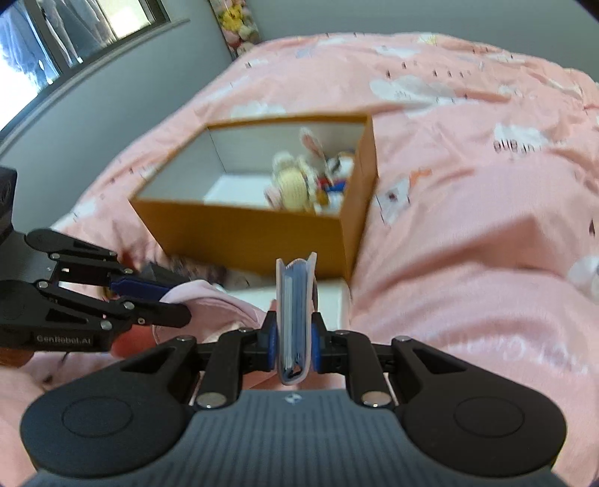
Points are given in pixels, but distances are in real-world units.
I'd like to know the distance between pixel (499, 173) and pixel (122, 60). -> about 1811 mm
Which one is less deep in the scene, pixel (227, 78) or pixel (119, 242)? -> pixel (119, 242)
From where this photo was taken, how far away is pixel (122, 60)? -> about 1090 mm
